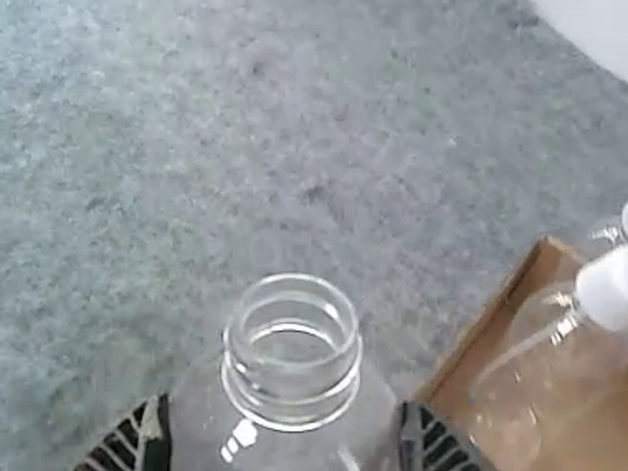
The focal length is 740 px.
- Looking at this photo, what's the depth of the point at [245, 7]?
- Approx. 47.3 cm.
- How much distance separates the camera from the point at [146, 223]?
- Approx. 35.9 cm.
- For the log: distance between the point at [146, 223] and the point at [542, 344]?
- Approx. 19.0 cm.
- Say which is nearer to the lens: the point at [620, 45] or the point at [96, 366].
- The point at [96, 366].
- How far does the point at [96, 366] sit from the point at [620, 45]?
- Approx. 41.7 cm.
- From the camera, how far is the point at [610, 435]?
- Approx. 34.3 cm.
